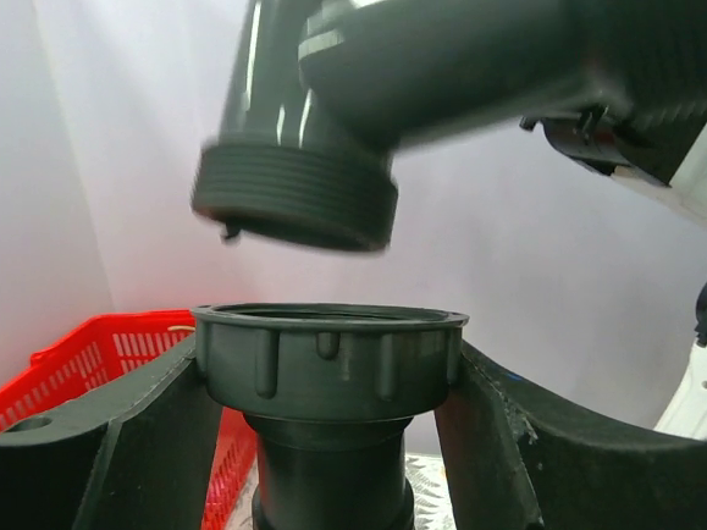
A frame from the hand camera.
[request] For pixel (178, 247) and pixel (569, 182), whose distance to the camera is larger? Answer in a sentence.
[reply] My answer is pixel (178, 247).
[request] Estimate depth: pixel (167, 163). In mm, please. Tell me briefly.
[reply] Approximately 739 millimeters.
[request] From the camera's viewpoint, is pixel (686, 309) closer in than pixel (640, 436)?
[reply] Nope.
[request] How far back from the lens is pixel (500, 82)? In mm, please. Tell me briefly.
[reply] Roughly 99 millimeters from the viewpoint.
